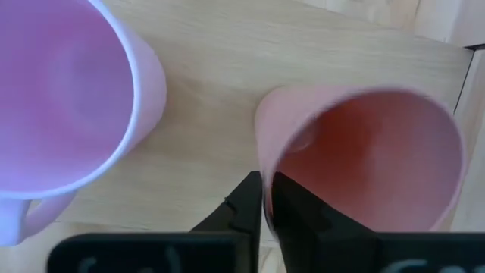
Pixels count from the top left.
The side-to-side move that centers the gripper on the salmon-pink cup at (364,143) is 2.4 inches right.
The gripper-frame vertical offset from the gripper line to the handle comes out to 0.6 inches down.
The salmon-pink cup at (364,143) lies at roughly 5.7 inches from the camera.
